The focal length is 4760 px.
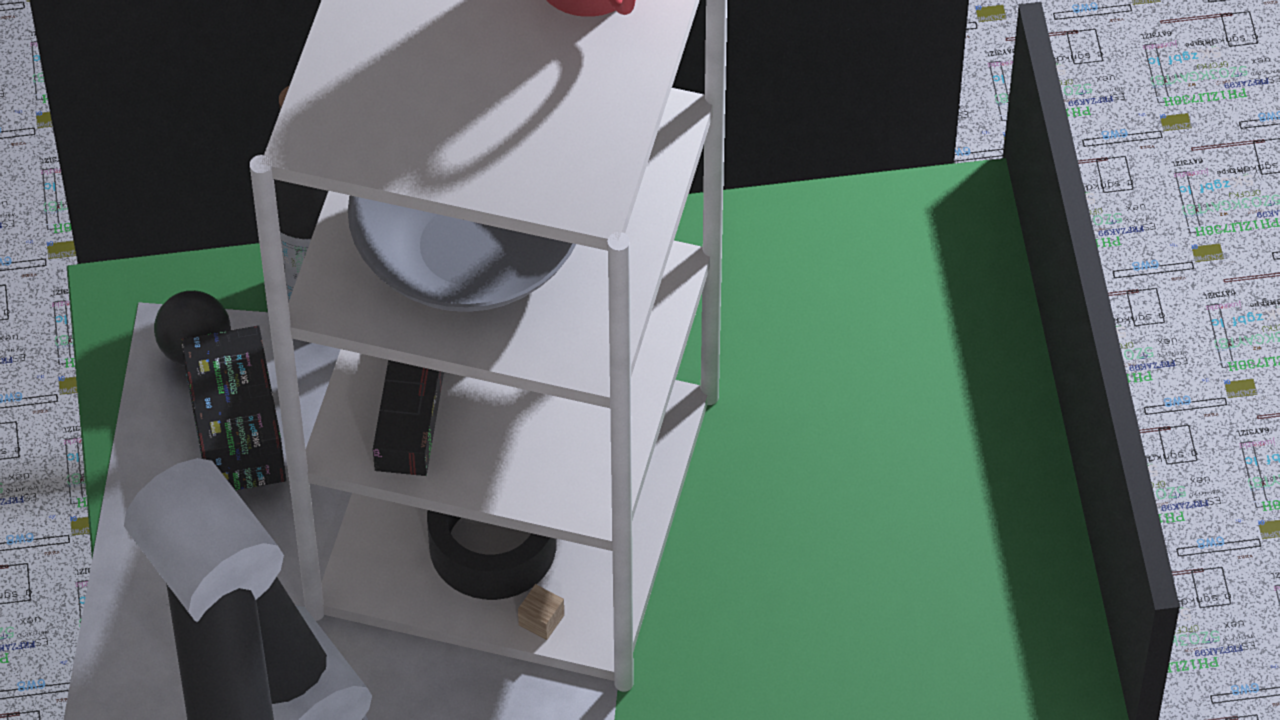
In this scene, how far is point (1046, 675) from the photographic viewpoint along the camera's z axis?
3.99m

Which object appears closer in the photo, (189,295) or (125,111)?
(189,295)

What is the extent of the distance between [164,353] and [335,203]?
468mm

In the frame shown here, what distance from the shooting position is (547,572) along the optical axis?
4.03 metres

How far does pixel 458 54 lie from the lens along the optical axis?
3524mm

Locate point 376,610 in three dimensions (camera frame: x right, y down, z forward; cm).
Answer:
(-22.2, 21.1, 400.8)

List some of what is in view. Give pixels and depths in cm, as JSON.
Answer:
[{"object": "box", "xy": [235, 406], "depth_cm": 405.2}, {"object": "block", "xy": [541, 612], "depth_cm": 397.4}]

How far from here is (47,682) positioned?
4.91 metres

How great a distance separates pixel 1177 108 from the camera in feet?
17.39

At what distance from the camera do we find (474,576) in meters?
3.98

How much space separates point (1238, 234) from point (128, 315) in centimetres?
150.6

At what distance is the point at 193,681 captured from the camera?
3584 millimetres

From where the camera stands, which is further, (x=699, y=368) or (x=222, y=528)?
(x=699, y=368)

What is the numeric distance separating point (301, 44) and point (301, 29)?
0.076ft

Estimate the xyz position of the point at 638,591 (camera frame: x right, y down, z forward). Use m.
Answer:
(-0.001, 0.195, 4.017)

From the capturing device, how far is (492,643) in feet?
13.09

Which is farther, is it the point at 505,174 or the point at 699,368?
the point at 699,368

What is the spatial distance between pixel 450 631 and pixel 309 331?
1.441ft
